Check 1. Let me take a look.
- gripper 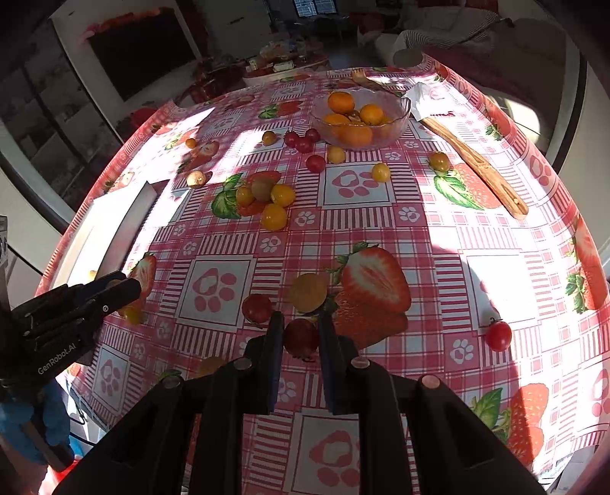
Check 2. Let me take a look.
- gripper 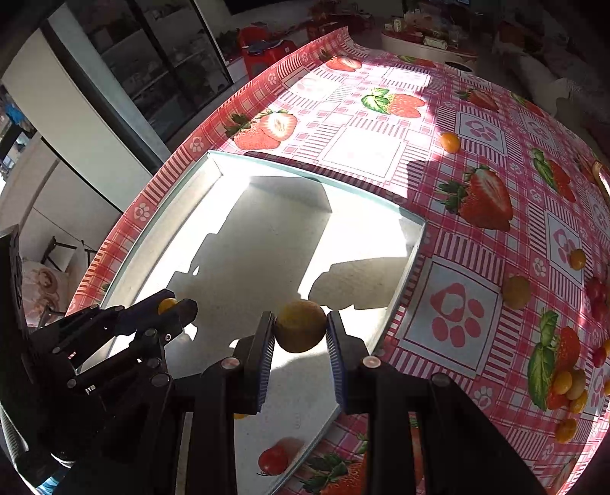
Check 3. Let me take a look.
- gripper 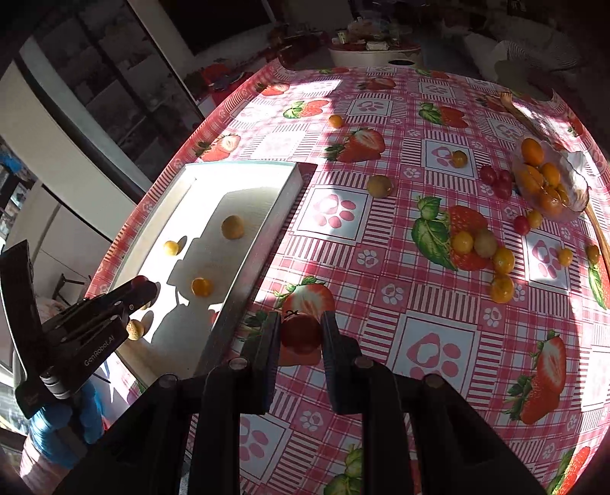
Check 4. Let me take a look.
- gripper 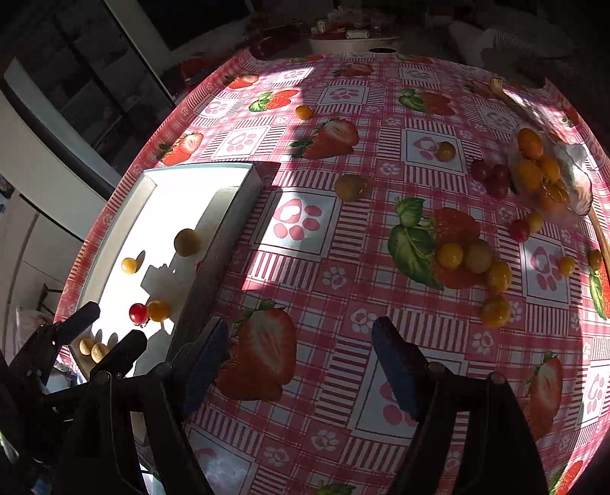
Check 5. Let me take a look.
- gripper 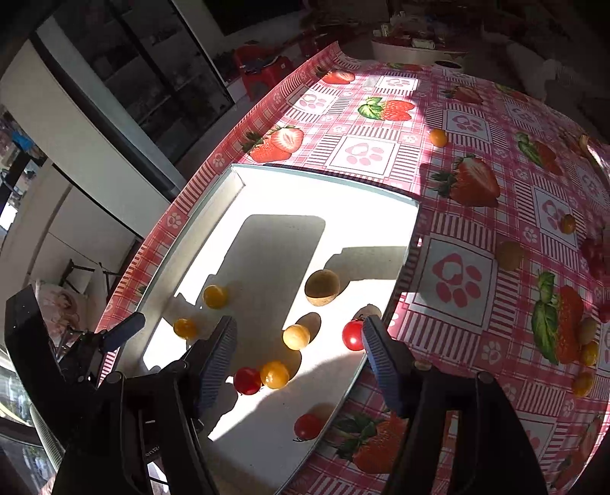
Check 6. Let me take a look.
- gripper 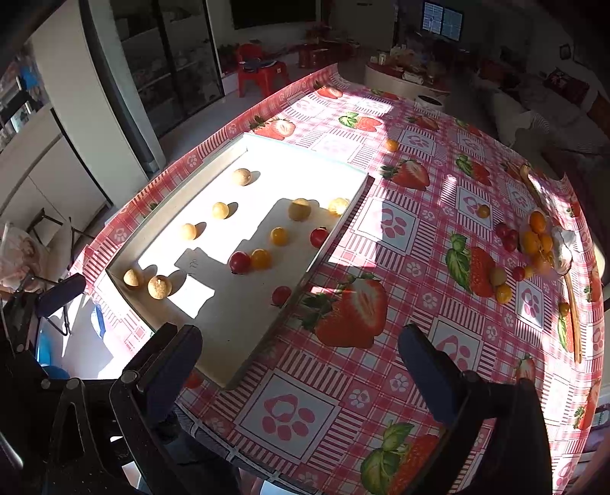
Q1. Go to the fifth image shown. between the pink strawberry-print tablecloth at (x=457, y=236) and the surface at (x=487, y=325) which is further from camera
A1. the pink strawberry-print tablecloth at (x=457, y=236)

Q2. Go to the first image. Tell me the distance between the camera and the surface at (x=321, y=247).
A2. 7.8 inches

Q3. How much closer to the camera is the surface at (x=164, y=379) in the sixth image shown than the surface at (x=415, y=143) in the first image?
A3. 7.0 inches

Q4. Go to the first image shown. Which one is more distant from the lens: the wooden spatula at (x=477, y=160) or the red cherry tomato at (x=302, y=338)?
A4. the wooden spatula

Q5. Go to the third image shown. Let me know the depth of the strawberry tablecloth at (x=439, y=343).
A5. 6.1 inches

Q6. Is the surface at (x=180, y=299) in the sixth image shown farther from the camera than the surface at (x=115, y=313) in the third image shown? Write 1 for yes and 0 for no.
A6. 1

